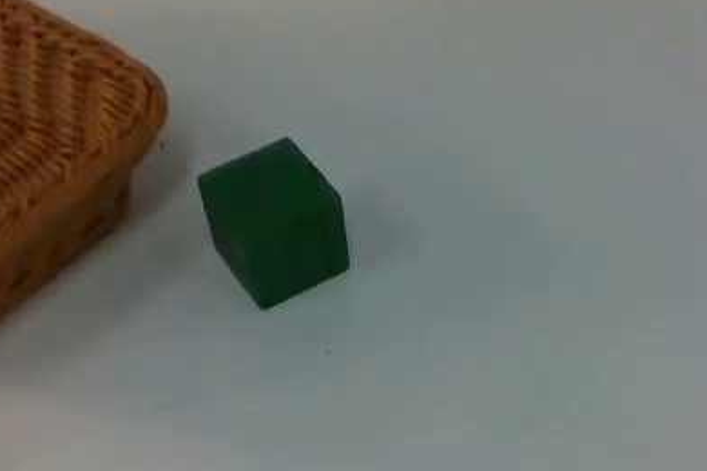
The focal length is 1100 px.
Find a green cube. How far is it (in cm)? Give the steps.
Pixel: (274, 221)
Edge pixels: (243, 155), (311, 289)
Size in pixels = √((311 − 243)² + (289 − 155)²) = 150 px
Physical size ≈ 6.8 cm
Distance from the camera = focal length × physical size ÷ size in pixels = 1100 × 6.8 ÷ 150 = 49.9 cm
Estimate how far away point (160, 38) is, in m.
0.643
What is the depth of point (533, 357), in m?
0.499
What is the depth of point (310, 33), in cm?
64.3
